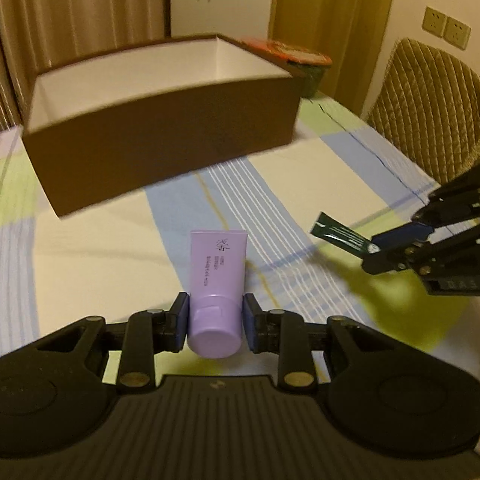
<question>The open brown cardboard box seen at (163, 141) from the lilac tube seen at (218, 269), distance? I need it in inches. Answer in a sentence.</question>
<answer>It comes to 7.5 in.</answer>
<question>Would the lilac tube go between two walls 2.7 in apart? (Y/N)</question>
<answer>Y</answer>
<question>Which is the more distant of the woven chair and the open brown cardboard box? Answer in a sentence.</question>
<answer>I'd go with the woven chair.</answer>
